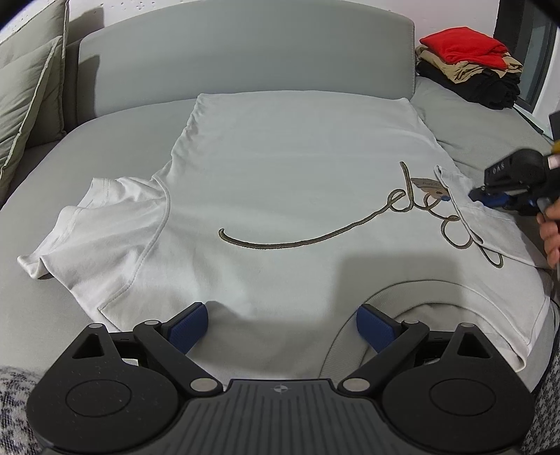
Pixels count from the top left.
In terms of distance from the camera, does the grey backrest at (244, 48) exceed point (352, 258)? -> Yep.
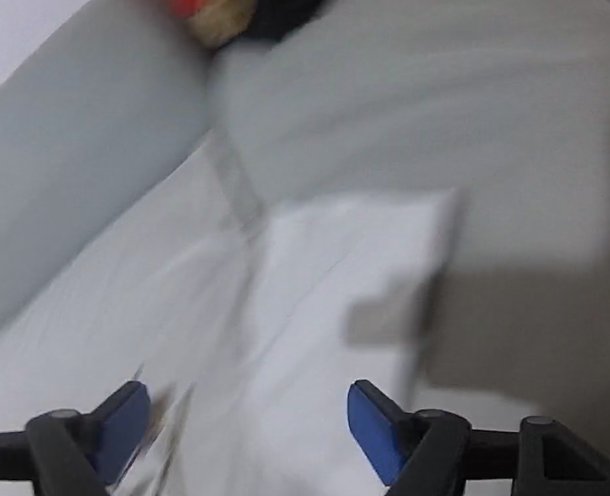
In terms of distance from the camera, does point (154, 64) exceed point (576, 342)? -> Yep.
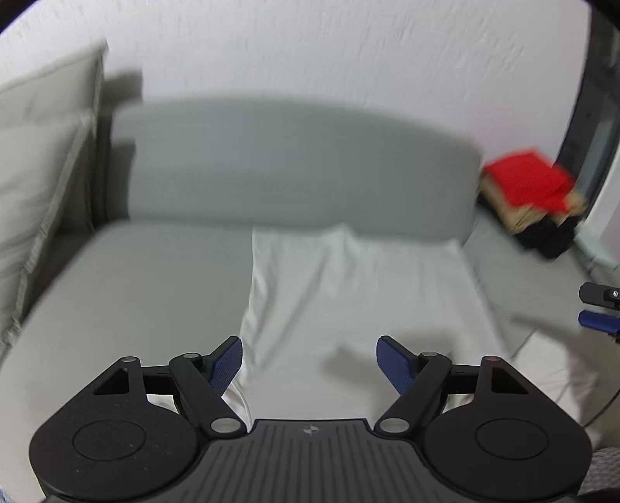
In terms of distance from the camera, does point (354, 431) exceed point (468, 149)? -> Nope.
